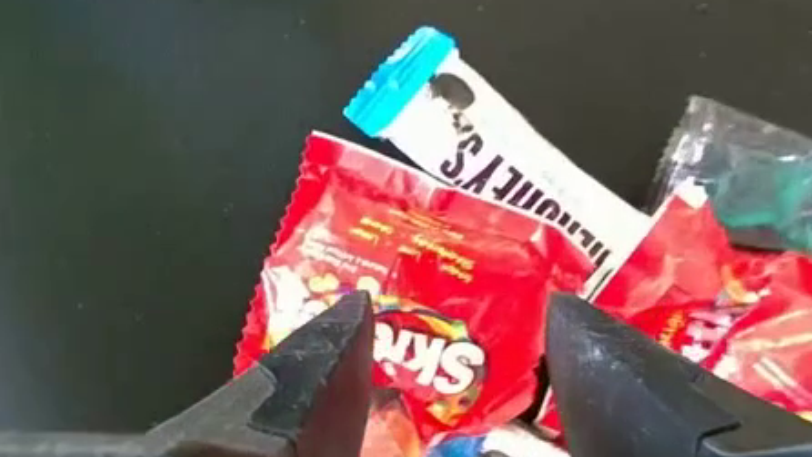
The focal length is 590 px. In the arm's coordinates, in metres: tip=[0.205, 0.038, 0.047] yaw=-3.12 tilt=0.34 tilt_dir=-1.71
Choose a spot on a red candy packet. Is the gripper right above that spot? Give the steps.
Red candy packet: at (457, 263)
Going straight down, the gripper lands at: (443, 293)
Offset right in the image: about 0.004 m
Offset up in the image: about 0.008 m
Image right, in the arm's axes = (cos(yaw), sin(yaw)) = (cos(-3.12), sin(-3.12)) = (-1.000, -0.022)
Image up, in the arm's axes = (-sin(yaw), cos(yaw)) = (0.022, -1.000)
Move = offset right * image right + offset up * image up = 0.004 * (-1.000, -0.022) + 0.008 * (0.022, -1.000) = (-0.004, -0.008) m
Goal = tip + move = (0.205, 0.038) + (-0.004, -0.008) = (0.201, 0.030) m
Length of the move = sqrt((-0.004)^2 + (-0.008)^2) = 0.009 m
Lined up (within 0.02 m)? 0.009 < 0.02, so yes
